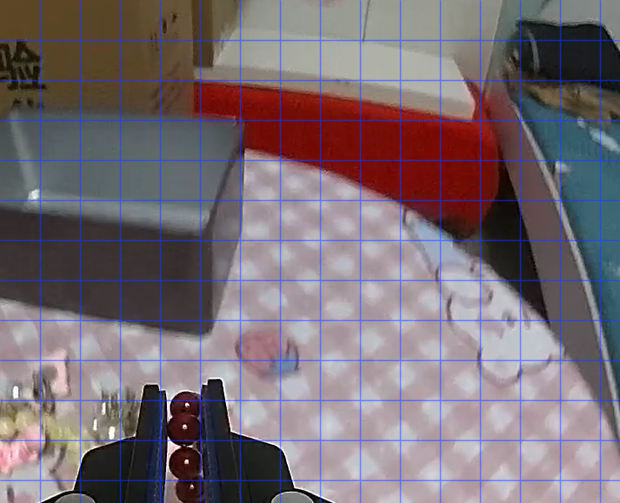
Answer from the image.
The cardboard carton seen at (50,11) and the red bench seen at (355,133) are 29.7 inches apart.
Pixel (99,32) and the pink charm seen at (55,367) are 28.2 inches apart.
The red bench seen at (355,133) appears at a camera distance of 50.3 inches.
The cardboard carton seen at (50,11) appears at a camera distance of 29.2 inches.
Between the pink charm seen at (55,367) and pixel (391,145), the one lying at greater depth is pixel (391,145).
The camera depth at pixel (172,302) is 9.5 inches.
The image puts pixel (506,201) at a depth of 62.7 inches.
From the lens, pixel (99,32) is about 30.4 inches away.
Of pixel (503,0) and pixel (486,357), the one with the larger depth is pixel (503,0).
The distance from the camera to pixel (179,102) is 42.9 inches.
